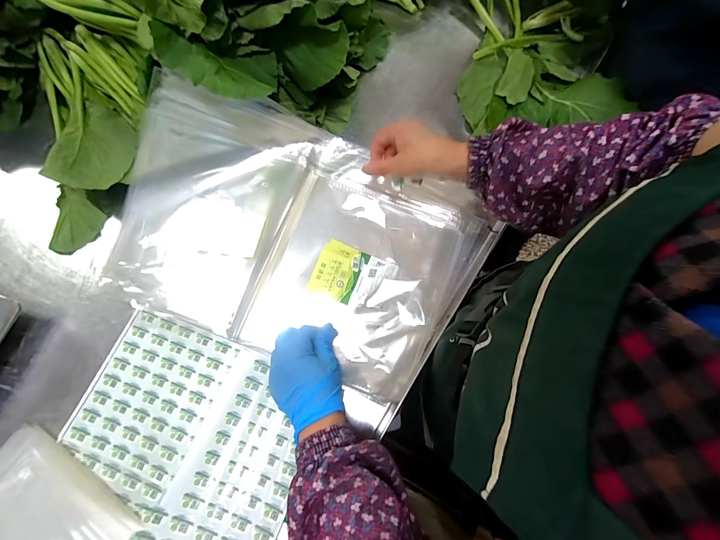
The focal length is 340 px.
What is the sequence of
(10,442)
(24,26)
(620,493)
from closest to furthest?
(620,493) < (10,442) < (24,26)

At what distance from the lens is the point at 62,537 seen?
1.159 ft

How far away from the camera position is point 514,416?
0.594 ft

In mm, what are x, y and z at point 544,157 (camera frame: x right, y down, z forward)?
(194, -119, 355)

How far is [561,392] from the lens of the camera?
0.16 metres

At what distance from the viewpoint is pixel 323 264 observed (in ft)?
1.48

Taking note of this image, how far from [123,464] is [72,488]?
0.05 meters

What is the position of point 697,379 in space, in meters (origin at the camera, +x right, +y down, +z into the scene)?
(0.124, 0.040, 0.124)

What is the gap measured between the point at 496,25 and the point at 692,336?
2.207ft

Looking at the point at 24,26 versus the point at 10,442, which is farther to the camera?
the point at 24,26

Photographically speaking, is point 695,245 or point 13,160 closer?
point 695,245

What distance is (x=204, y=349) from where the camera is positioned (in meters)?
0.42

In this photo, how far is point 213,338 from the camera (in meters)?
0.42

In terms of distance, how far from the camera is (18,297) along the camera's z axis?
17.49 inches

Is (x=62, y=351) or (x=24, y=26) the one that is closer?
(x=62, y=351)

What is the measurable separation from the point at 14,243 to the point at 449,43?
74.4 cm

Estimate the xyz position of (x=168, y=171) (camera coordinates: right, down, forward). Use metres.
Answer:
(-0.247, -0.127, 0.435)

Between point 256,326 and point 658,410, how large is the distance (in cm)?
37.8

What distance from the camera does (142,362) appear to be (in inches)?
16.57

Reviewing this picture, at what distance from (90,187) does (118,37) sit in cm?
23.1

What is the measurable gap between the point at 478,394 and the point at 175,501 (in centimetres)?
33.7

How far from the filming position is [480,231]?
1.594 feet

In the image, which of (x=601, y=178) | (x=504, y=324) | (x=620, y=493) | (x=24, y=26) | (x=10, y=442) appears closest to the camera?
(x=620, y=493)
